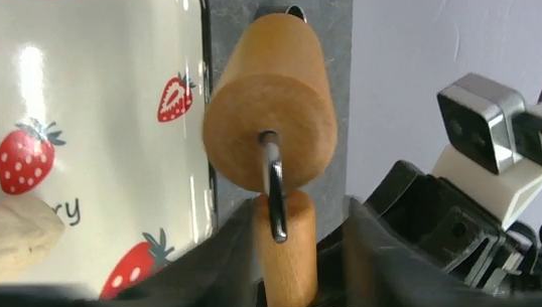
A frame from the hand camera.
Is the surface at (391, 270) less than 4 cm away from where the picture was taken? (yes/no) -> no
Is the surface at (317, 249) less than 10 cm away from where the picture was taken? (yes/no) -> no
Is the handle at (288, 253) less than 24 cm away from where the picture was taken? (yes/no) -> yes
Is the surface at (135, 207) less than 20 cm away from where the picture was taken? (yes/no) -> no
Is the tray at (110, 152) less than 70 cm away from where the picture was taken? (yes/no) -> yes
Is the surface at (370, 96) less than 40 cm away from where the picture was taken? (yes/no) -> no
